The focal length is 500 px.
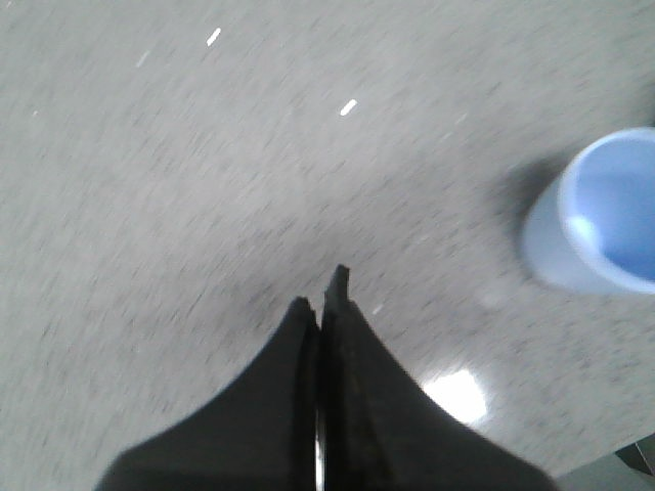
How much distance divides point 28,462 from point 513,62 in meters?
0.421

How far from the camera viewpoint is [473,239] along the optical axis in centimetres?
33.7

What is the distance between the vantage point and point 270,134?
14.27 inches

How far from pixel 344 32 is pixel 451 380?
259 millimetres

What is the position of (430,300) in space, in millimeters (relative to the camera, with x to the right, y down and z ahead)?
(67, 51, 328)

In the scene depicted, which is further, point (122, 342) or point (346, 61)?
point (346, 61)

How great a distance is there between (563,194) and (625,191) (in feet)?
0.244

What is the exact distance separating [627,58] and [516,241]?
0.531 ft

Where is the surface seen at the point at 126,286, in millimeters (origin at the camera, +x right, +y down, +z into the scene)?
(-136, 43, 340)

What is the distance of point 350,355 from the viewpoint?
0.086 meters

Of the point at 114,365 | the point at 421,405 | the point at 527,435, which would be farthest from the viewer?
the point at 114,365

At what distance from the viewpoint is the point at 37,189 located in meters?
0.360

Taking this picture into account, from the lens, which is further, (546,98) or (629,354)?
(546,98)

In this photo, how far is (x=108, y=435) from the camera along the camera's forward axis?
317mm

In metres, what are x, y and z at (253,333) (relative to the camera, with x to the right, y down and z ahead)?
(-0.049, 0.073, 0.328)

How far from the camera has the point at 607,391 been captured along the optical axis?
31.0 centimetres

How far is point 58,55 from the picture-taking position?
38.7cm

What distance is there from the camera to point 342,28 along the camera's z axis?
1.252 ft

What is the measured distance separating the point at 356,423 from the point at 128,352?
297 mm

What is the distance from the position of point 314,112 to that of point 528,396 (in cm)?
23.6

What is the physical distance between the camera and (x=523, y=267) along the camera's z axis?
330mm

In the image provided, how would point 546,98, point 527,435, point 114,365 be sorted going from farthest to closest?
1. point 546,98
2. point 114,365
3. point 527,435

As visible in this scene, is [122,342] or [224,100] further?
[224,100]
